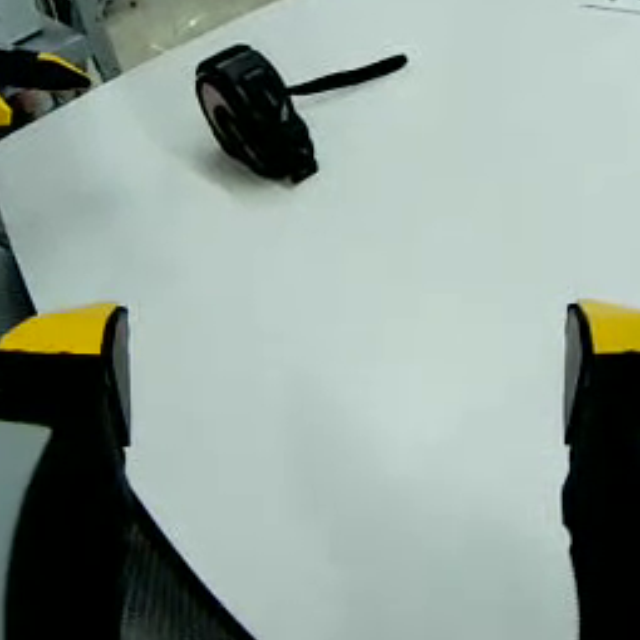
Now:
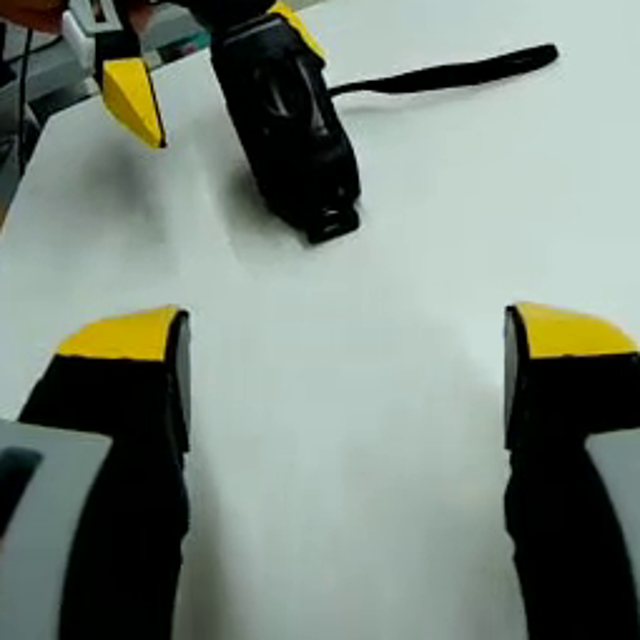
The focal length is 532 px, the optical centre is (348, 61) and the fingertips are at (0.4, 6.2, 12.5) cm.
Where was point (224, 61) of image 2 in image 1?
[218, 76]
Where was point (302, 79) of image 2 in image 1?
[277, 83]
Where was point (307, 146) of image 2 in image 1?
[284, 132]
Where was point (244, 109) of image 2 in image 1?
[243, 112]
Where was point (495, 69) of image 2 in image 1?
[370, 75]
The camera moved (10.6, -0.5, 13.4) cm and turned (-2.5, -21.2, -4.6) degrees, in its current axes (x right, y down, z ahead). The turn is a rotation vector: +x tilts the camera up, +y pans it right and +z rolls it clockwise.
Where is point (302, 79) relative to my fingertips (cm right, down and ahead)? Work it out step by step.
Match in image 1: (277, 83)
Lens distortion: small
Corrected for the turn = (277, 83) rotated by (2.5, 21.2, 4.6) degrees = (476, 62)
Disparity in x = 476 - 302 = 174 px
Pixels from centre = 476 - 348 = 128 px
Depth = (focal length * move right - pixels from centre * move ahead) / disparity = (532 * 10.6 - 128 * 13.4) / 174 = (5639.2 - 1715.2) / 174 = 3924 / 174 = 22.6 cm
Right of the camera = (x - centre x) * depth / focal length = (302 - 348) * 22.6 / 532 = -2.0 cm
Down from the camera = (y - centre y) * depth / focal length = (79 - 61) * 22.6 / 532 = 0.8 cm
From the fingertips = (right, down, depth) - fingertips = (-2.0, 0.8, 22.6) - (0.4, 6.2, 12.5) = (-2.4, -5.4, 10.1) cm
Between the fingers? no
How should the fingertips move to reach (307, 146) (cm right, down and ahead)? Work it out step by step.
Match in image 1: (284, 132)
Lens distortion: small
Corrected for the turn = (284, 132) rotated by (2.5, 21.2, 4.6) degrees = (479, 112)
Disparity in x = 479 - 307 = 172 px
Pixels from centre = 479 - 348 = 131 px
Depth = (focal length * move right - pixels from centre * move ahead) / disparity = (532 * 10.6 - 131 * 13.4) / 172 = (5639.2 - 1755.4) / 172 = 3883.8 / 172 = 22.6 cm
Right of the camera = (x - centre x) * depth / focal length = (307 - 348) * 22.6 / 532 = -1.7 cm
Down from the camera = (y - centre y) * depth / focal length = (146 - 61) * 22.6 / 532 = 3.6 cm
From the fingertips = (right, down, depth) - fingertips = (-1.7, 3.6, 22.6) - (0.4, 6.2, 12.5) = (-2.1, -2.6, 10.1) cm
Between the fingers? no
